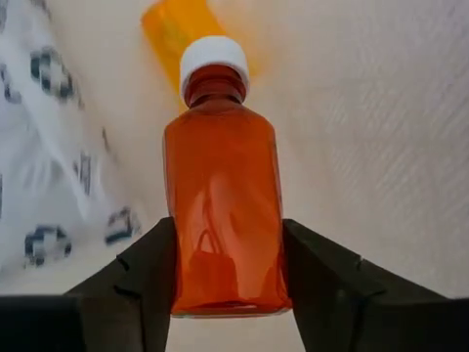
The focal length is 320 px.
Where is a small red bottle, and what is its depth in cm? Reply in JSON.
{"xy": [225, 210], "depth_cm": 9.0}
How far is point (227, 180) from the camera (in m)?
0.092
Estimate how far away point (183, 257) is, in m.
0.088
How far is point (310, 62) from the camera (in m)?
0.226
